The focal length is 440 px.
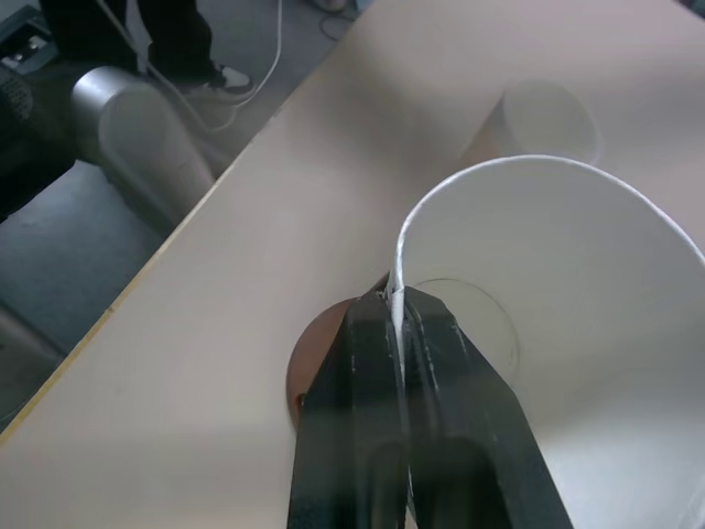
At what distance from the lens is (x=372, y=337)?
0.071m

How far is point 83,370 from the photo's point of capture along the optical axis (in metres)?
0.228

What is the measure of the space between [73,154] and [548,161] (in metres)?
0.438

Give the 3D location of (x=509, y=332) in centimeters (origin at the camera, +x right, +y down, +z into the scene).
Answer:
(5.7, 2.4, 15.1)

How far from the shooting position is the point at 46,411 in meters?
0.217

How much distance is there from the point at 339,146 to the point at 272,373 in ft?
0.566

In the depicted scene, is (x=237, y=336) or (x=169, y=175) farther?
(x=169, y=175)

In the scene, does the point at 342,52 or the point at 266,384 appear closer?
the point at 266,384

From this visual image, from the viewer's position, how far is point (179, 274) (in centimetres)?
26.0

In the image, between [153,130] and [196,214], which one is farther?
[153,130]

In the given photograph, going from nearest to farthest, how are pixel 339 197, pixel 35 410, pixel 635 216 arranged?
1. pixel 635 216
2. pixel 35 410
3. pixel 339 197

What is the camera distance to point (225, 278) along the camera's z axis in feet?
0.873

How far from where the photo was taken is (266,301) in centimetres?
26.7

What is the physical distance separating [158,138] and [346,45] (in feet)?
0.682

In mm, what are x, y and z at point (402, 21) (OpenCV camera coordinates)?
(51, -223, 396)

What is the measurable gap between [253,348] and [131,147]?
0.883 feet

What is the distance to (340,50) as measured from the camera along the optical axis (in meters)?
0.361

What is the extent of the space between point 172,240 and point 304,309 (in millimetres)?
92

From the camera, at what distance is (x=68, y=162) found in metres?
0.405

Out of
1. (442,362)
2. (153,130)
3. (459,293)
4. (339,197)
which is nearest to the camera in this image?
(442,362)

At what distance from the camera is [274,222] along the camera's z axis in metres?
0.289

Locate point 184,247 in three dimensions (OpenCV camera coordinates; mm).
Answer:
(-100, -10, 267)

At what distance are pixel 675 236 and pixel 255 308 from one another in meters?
0.217
